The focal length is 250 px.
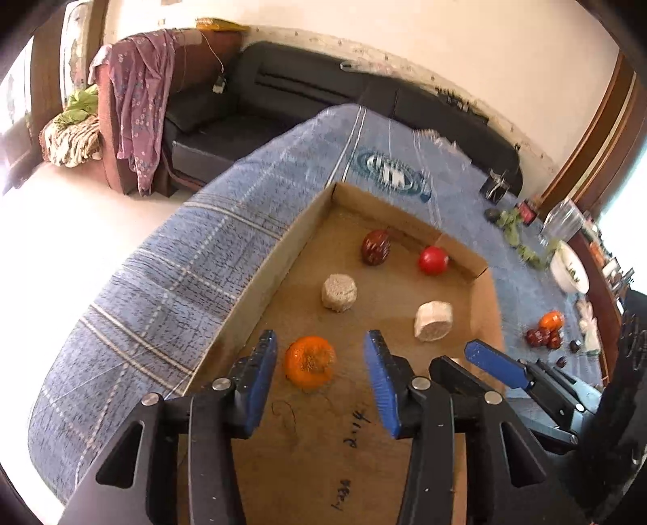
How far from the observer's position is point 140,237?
0.993 metres

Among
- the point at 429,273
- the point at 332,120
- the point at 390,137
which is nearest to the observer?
the point at 429,273

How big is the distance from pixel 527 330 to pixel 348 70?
1360mm

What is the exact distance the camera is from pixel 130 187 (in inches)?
42.61

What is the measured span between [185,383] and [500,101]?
5.896 feet

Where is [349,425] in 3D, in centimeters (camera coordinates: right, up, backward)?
(1.8, -9.9, -13.8)

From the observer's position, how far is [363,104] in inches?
42.05

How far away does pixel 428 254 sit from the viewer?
0.789 ft

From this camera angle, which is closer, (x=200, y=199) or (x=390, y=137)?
(x=200, y=199)

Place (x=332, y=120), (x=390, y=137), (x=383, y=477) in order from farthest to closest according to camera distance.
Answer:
(x=390, y=137)
(x=332, y=120)
(x=383, y=477)

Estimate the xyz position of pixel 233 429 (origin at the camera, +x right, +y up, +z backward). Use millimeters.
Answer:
(-28, -50, -63)

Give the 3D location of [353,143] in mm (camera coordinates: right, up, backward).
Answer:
(57, 230, -405)

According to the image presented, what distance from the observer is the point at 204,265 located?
0.177 m

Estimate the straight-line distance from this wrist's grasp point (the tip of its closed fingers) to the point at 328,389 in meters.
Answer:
0.048

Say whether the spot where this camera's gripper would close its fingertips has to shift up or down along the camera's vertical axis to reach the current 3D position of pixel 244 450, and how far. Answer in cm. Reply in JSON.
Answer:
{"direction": "down", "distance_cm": 6.9}

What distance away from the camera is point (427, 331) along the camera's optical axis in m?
0.187

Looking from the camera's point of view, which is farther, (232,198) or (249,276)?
(232,198)

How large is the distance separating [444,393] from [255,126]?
1363 mm

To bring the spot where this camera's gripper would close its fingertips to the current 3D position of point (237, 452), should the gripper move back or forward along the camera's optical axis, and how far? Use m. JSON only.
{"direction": "back", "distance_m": 0.021}

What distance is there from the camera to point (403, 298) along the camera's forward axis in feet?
0.718

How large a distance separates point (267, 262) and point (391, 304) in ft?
0.377

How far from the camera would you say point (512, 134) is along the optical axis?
103.8 centimetres

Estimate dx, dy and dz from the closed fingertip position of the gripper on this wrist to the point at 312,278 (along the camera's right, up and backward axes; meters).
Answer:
(-0.008, 0.029, -0.072)

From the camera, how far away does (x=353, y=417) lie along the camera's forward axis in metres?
0.142

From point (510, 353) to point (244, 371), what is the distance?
0.299 meters

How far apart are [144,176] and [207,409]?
4.667 feet

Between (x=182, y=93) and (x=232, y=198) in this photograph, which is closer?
(x=232, y=198)
